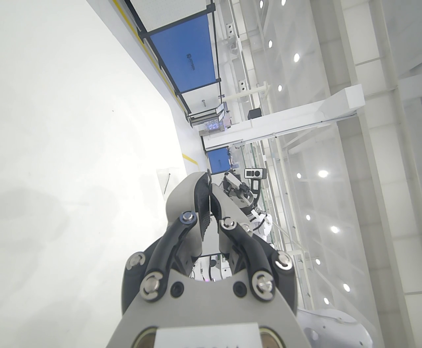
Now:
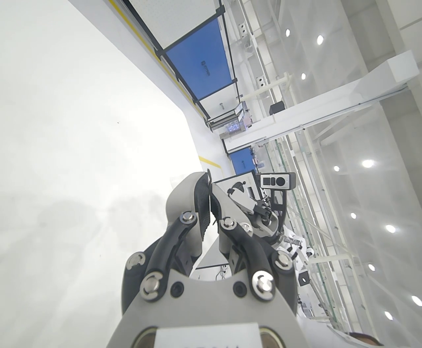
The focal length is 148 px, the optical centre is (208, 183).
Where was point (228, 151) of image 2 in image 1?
[206, 148]
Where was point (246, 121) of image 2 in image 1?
[226, 121]
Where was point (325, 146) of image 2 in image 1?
[291, 155]
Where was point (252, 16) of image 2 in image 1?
[240, 19]
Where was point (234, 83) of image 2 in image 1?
[218, 83]
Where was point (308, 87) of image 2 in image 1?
[282, 99]
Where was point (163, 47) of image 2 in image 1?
[148, 30]
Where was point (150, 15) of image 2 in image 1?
out of view
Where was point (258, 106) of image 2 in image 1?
[238, 109]
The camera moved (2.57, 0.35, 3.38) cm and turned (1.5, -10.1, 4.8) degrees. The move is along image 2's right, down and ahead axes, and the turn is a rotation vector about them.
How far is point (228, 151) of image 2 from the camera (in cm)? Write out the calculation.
In image 1: (206, 148)
Lens distortion: small
Without the rotation = (206, 148) rotated by (-1.5, 10.1, -4.8) degrees = (229, 151)
Parallax in x = 229 - 228 = 1 px, too small to triangulate
Depth ~ 413.6 cm
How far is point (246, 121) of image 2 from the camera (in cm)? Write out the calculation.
In image 1: (226, 121)
Lens distortion: small
Without the rotation = (226, 121) rotated by (-1.5, 10.1, -4.8) degrees = (248, 121)
Parallax in x = 248 - 246 = 2 px, too small to triangulate
Depth ~ 391.8 cm
